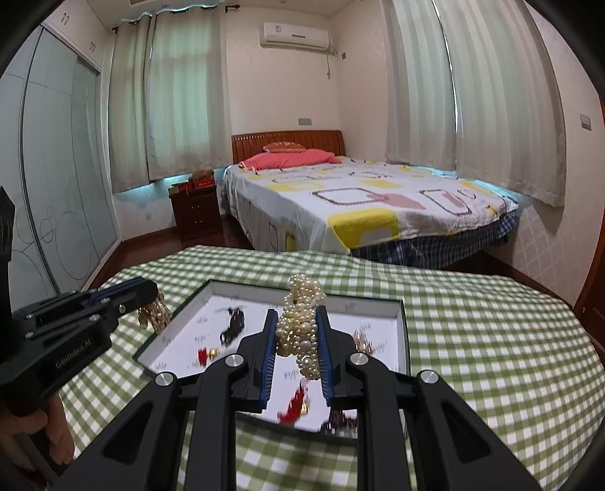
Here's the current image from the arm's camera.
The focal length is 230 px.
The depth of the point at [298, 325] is 11cm.
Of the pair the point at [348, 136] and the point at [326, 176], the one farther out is the point at [348, 136].
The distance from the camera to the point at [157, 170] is 191cm.
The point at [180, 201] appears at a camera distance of 192cm.
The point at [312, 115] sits 244cm from the camera.
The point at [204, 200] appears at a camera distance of 201cm.
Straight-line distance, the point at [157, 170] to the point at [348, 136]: 223cm.
